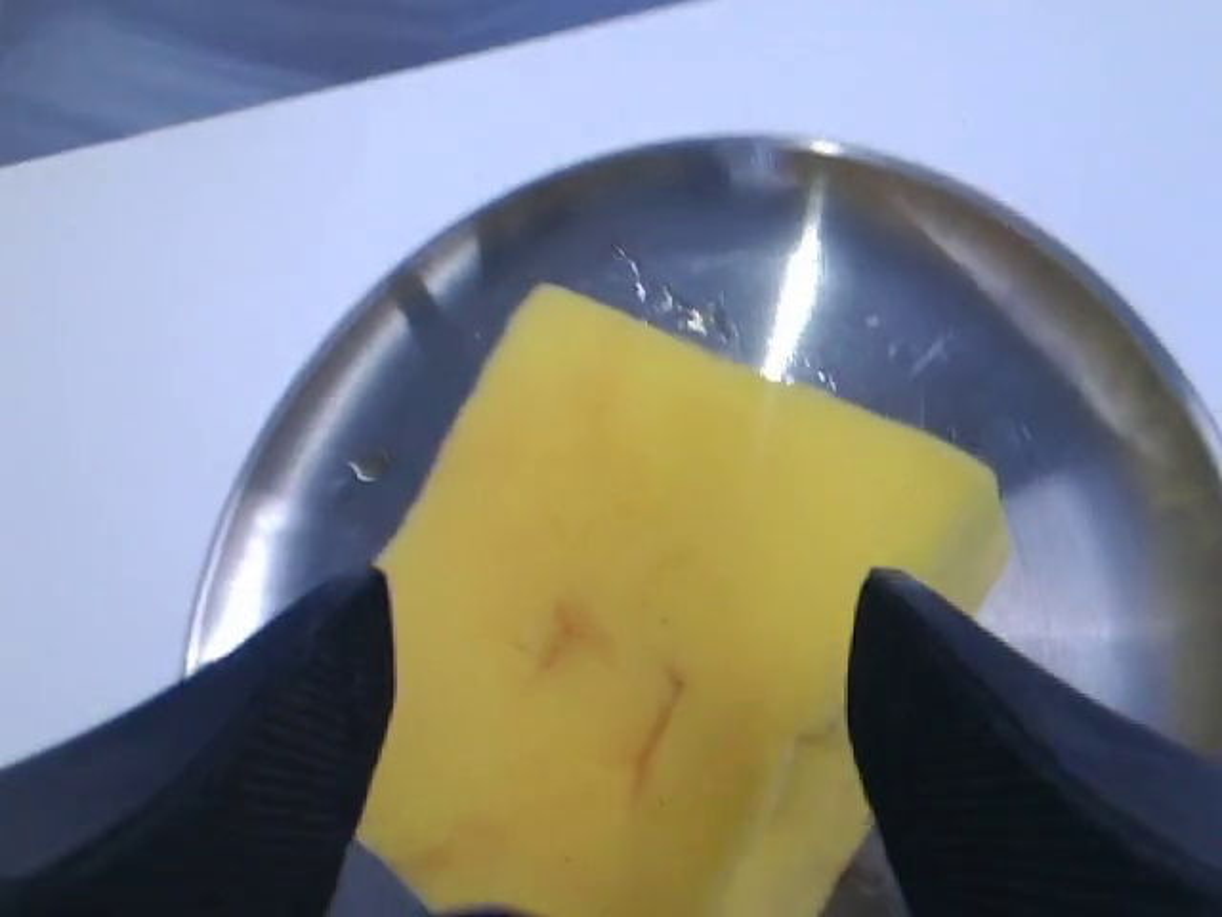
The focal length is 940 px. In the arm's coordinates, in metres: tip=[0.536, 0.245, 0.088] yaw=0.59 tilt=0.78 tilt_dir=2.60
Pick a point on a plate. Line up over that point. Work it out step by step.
Plate: at (289, 497)
Spot straight below the gripper: (712, 701)
Error right in the picture ≈ -0.140 m
Error up in the picture ≈ 0.060 m
Picture right, in the arm's axes = (cos(yaw), sin(yaw)) = (cos(0.59), sin(0.59)) = (0.831, 0.556)
Picture up, in the arm's axes = (-sin(yaw), cos(yaw)) = (-0.556, 0.831)
Move = error right * picture right + error up * picture up = -0.140 * (0.831, 0.556) + 0.060 * (-0.556, 0.831) = (-0.150, -0.028) m
Target = tip + move = (0.536, 0.245) + (-0.150, -0.028) = (0.386, 0.217) m
Distance to move = sqrt((-0.150)^2 + (-0.028)^2) = 0.153 m
Lined up already (within 0.02 m)? 0.153 >= 0.02, so no
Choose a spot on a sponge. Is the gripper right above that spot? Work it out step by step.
Sponge: at (669, 554)
Spot straight below the gripper: (712, 701)
Error right in the picture ≈ -0.007 m
Error up in the picture ≈ 0.025 m
Picture right, in the arm's axes = (cos(yaw), sin(yaw)) = (cos(0.59), sin(0.59)) = (0.831, 0.556)
Picture up, in the arm's axes = (-sin(yaw), cos(yaw)) = (-0.556, 0.831)
Move = error right * picture right + error up * picture up = -0.007 * (0.831, 0.556) + 0.025 * (-0.556, 0.831) = (-0.020, 0.017) m
Target = tip + move = (0.536, 0.245) + (-0.020, 0.017) = (0.516, 0.262) m
Distance to move = sqrt((-0.020)^2 + 0.017^2) = 0.026 m
Lined up (within 0.02 m)? 0.026 >= 0.02, so no
